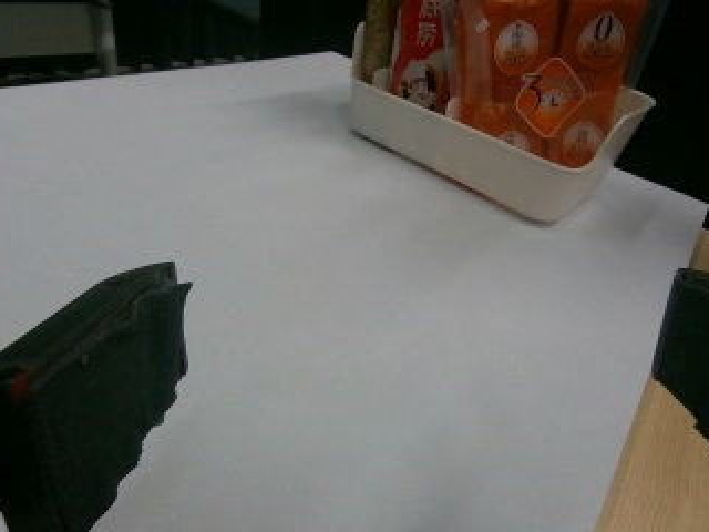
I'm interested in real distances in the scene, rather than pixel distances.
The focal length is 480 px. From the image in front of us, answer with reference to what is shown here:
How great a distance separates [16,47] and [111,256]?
5.551 feet

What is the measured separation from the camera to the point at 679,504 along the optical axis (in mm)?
213

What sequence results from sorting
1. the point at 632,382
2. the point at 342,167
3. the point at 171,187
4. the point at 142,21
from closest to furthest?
the point at 632,382 < the point at 171,187 < the point at 342,167 < the point at 142,21

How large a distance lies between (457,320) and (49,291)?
20.3 cm

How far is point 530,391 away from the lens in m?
0.230

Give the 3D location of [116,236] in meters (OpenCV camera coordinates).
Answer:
(-0.132, -0.017, 0.271)

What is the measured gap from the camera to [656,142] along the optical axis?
0.555 m

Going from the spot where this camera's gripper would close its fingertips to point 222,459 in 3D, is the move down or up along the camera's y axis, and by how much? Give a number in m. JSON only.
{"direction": "down", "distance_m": 0.063}

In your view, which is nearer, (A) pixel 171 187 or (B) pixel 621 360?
(B) pixel 621 360

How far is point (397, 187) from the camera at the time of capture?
0.380 metres

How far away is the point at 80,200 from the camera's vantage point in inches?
11.50

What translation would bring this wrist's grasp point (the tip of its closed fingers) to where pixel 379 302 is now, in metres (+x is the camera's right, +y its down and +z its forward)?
(0.000, 0.012, 0.151)

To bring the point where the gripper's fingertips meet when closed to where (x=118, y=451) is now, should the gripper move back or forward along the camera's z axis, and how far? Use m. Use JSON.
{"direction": "back", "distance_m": 0.043}

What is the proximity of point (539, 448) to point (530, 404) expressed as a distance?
0.024 m

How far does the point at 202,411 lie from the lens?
0.193m

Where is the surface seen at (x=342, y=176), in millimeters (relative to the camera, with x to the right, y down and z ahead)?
(-9, -70, 377)

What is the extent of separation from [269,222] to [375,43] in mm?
206

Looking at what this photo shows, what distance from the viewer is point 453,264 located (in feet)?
1.004

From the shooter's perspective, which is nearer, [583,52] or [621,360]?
[621,360]

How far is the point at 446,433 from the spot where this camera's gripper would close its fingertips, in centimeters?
11.3

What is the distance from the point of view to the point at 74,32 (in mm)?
1607

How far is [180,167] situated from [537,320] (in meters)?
0.260

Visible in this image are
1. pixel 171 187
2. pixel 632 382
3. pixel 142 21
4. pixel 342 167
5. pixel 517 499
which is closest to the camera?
pixel 517 499

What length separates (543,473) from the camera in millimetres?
194

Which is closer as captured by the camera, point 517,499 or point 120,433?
point 120,433

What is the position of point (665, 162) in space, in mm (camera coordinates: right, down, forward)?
(372, -123, 556)

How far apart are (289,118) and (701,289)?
421mm
